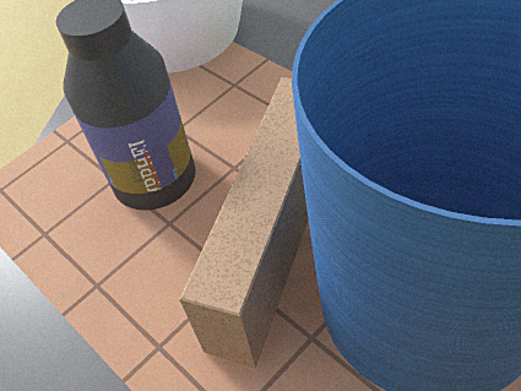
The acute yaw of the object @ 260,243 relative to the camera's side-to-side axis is 71°.
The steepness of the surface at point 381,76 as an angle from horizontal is 88°.
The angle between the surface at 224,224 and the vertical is 90°.
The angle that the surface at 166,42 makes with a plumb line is 9°.
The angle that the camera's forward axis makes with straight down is 39°.
